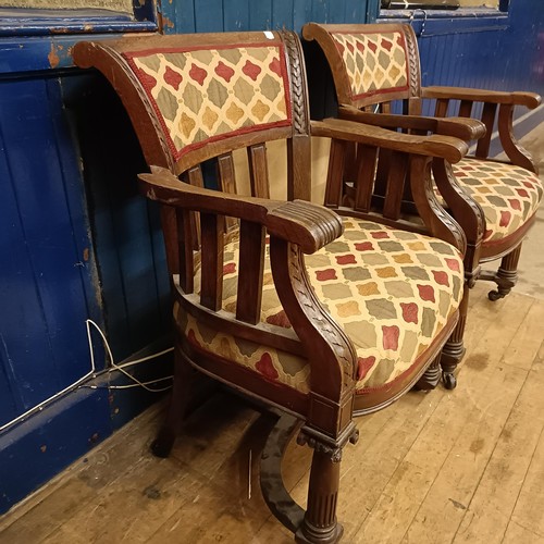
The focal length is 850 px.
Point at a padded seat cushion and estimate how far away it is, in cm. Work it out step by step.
Location: (358, 299)
Edge pixels: (193, 343), (462, 277)
Apparent span = √((462 - 193)² + (343 - 277)²) = 277 px
Actual span ≈ 51.1 cm
Depth = focal length · actual span / apparent span = 850 · 51.1 / 277 = 156.8 cm
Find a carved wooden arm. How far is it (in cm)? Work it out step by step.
Location: (289, 283)
Edge pixels: (165, 170), (353, 433)
Apparent span = √((353 - 165)² + (433 - 170)²) = 323 px
Actual span ≈ 53.7 cm
Depth = focal length · actual span / apparent span = 850 · 53.7 / 323 = 141.3 cm
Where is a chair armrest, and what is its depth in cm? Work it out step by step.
Location: (251, 209)
Edge pixels: (140, 181), (341, 233)
Apparent span = √((341 - 140)² + (233 - 181)²) = 208 px
Actual span ≈ 33.0 cm
Depth = focal length · actual span / apparent span = 850 · 33.0 / 208 = 134.9 cm
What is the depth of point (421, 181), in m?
1.795
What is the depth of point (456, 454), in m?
1.903
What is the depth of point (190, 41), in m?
1.644
